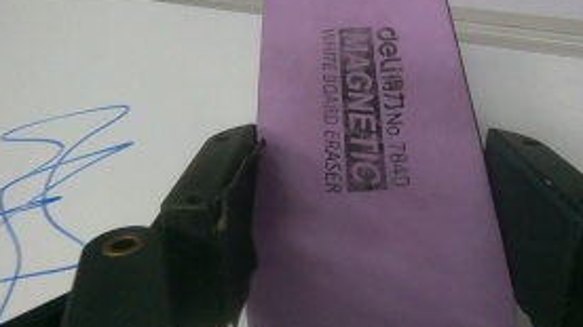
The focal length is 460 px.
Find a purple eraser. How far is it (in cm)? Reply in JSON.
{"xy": [383, 290], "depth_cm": 8.0}
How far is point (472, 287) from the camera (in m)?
0.079
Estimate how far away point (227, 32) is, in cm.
22.9
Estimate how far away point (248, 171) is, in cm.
8.4
